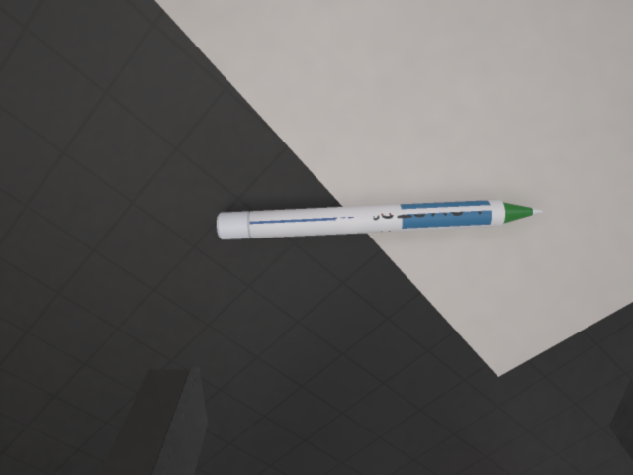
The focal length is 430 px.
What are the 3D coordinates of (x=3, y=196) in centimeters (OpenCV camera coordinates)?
(-13.5, -1.8, 18.7)

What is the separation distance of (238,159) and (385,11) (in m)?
0.080

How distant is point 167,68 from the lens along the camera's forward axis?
16.5 centimetres

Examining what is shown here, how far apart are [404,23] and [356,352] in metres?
0.161

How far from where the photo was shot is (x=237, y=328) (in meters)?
0.224

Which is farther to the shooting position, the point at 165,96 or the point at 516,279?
the point at 516,279

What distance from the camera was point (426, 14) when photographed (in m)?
0.158

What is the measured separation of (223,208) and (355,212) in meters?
0.059

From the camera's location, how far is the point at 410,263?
8.20 inches

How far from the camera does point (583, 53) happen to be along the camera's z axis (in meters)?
0.166

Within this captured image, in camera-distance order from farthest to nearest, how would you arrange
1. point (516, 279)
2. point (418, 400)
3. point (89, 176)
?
point (418, 400) > point (516, 279) > point (89, 176)

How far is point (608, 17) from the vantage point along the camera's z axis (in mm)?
160

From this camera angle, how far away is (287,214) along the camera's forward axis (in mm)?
185

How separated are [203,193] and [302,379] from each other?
120 mm

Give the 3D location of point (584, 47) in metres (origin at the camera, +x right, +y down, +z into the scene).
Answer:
(0.102, -0.073, 0.165)

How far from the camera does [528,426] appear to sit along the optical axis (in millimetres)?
267
